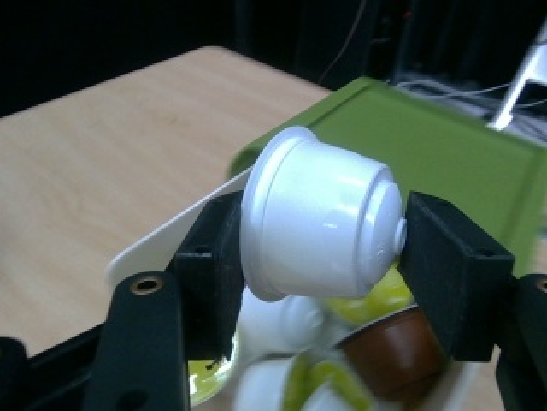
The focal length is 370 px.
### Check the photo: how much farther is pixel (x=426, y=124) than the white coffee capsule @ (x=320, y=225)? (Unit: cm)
14.9

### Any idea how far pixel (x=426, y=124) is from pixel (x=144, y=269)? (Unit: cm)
19.0

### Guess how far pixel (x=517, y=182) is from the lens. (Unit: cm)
19.6

